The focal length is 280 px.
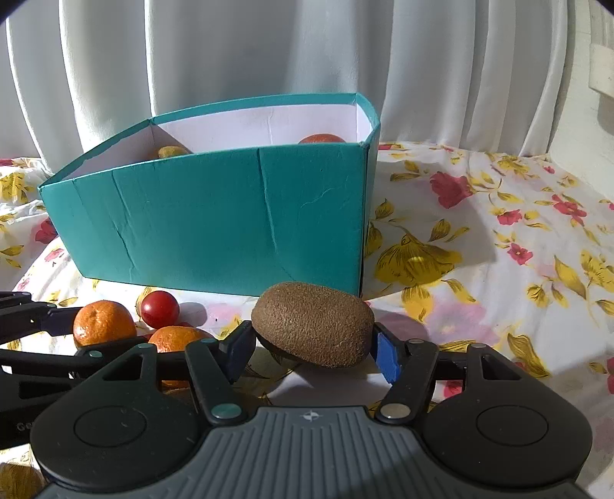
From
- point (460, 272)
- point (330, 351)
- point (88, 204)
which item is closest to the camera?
point (330, 351)

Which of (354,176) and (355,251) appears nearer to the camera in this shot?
(354,176)

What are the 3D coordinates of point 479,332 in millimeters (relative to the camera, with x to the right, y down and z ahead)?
(112, 49, 163)

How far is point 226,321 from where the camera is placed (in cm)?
18.7

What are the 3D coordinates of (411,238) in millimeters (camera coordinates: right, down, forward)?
(89, -18, 242)

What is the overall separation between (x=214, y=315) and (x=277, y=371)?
64 millimetres

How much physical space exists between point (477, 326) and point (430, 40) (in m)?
0.39

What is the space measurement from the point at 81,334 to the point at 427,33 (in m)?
0.50

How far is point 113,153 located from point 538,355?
45.2 centimetres

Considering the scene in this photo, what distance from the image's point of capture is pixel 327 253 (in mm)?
166

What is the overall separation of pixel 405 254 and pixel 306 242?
0.10 meters

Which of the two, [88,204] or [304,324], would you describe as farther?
[88,204]

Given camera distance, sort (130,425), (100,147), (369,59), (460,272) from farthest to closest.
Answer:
(369,59)
(100,147)
(460,272)
(130,425)

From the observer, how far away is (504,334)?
158 millimetres

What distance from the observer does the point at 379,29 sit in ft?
0.97

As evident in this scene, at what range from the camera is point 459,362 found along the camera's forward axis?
0.260 feet

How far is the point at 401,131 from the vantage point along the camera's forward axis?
0.41 m

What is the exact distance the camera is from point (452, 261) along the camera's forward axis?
0.709ft

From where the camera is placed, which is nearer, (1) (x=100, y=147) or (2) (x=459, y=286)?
(2) (x=459, y=286)

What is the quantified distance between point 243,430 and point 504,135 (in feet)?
1.91

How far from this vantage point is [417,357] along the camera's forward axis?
0.08 m

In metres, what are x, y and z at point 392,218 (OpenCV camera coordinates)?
(0.079, -0.039, 0.267)

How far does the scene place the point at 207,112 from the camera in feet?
1.00
